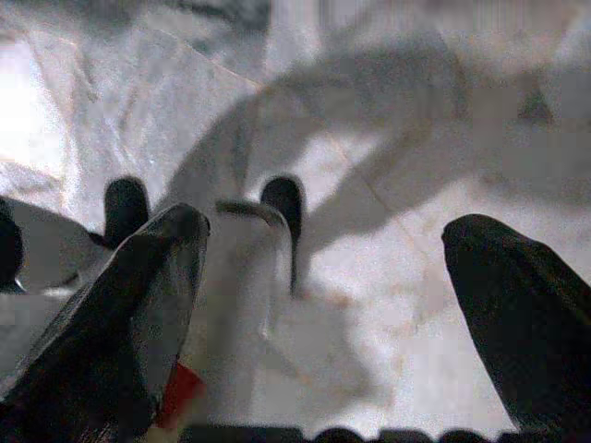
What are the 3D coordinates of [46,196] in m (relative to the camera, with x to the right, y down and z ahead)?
(-0.424, -0.036, 0.630)

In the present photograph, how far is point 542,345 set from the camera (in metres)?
0.067

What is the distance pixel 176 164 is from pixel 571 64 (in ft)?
2.070

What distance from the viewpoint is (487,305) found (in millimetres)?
83

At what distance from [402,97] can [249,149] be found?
0.831 feet

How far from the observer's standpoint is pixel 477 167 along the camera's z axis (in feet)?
1.935

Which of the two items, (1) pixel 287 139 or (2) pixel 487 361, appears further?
(1) pixel 287 139

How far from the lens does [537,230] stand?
0.595 metres

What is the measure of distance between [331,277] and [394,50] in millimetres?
369

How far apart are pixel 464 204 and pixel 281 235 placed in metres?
0.404

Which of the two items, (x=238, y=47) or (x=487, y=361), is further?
(x=238, y=47)

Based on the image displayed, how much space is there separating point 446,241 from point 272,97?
527 millimetres

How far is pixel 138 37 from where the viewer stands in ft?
1.933

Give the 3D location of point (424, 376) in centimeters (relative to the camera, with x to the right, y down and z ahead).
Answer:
(21.8, 27.0, 63.0)

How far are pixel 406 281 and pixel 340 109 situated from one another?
298mm

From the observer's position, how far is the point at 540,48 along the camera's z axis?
0.565m

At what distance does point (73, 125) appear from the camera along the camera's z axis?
2.014 ft

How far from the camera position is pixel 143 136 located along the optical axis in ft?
1.983

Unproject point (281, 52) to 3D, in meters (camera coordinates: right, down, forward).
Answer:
(-0.023, -0.256, 0.575)

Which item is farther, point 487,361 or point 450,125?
point 450,125

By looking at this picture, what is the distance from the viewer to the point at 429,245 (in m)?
0.610
